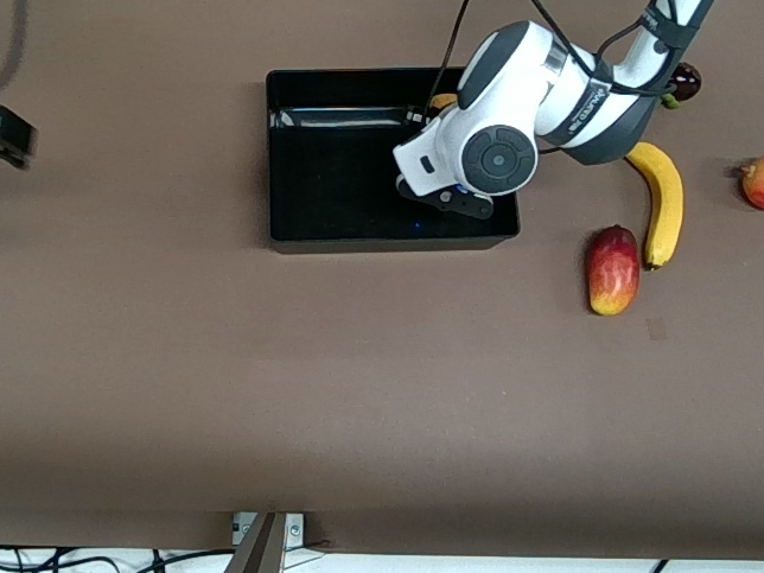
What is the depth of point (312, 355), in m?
1.036
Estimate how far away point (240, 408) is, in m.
1.012
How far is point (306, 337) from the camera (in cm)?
104.1
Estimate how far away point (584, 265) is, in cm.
106.5
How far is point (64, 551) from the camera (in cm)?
96.2
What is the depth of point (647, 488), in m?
0.979
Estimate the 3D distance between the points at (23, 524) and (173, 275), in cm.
36.0
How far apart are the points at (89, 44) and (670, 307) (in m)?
0.918
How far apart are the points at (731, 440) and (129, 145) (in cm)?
90.4
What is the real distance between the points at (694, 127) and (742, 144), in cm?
7.1
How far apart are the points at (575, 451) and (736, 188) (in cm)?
44.6
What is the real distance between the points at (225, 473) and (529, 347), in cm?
43.3
